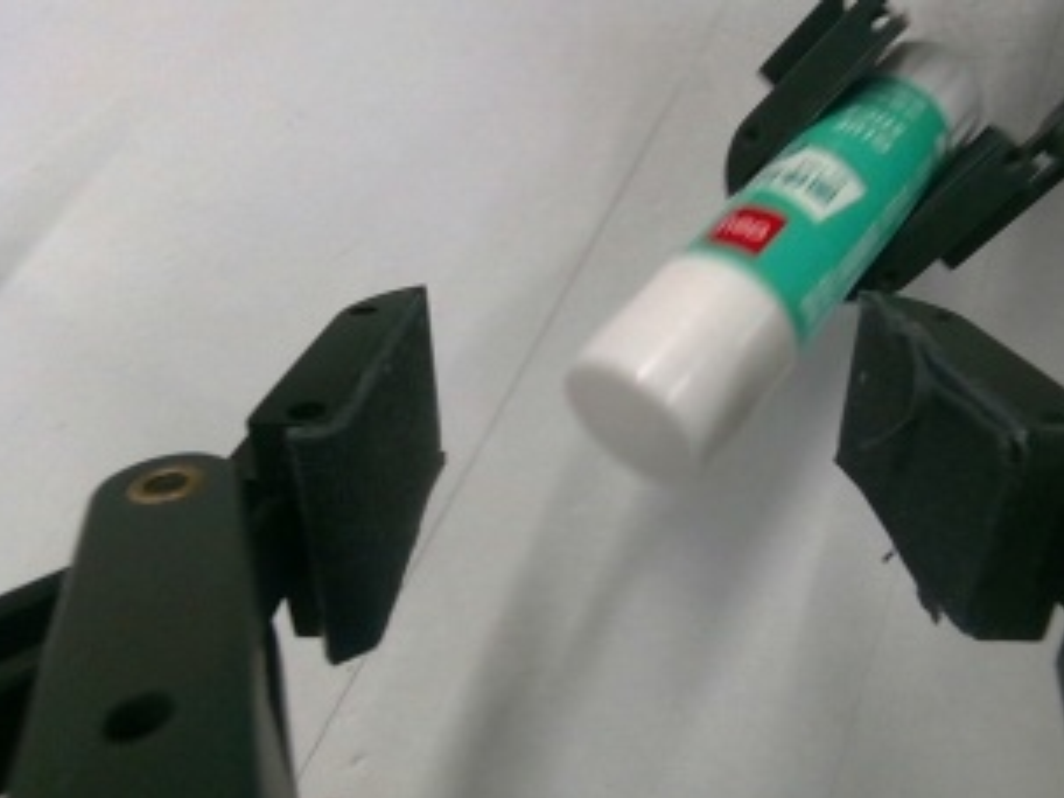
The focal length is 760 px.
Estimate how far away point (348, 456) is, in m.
0.079
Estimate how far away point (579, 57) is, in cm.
21.2
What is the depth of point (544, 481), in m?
0.164
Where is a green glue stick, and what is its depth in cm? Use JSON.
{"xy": [687, 358], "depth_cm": 10.7}
